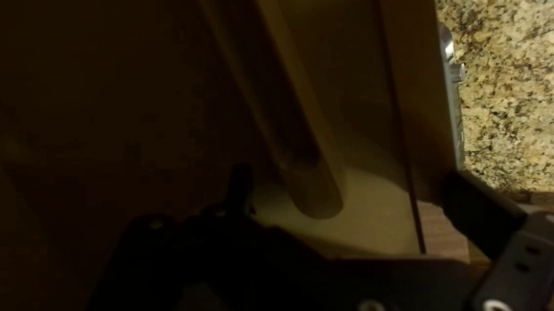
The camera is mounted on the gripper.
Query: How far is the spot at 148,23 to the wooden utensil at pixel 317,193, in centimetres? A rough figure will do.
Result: 11
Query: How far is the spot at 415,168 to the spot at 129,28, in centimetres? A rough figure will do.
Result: 15
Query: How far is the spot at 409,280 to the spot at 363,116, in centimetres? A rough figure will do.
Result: 8
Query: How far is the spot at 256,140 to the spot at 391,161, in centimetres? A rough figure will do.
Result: 6
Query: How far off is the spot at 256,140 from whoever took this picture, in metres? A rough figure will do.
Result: 0.18
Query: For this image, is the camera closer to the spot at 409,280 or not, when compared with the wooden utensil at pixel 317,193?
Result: Yes
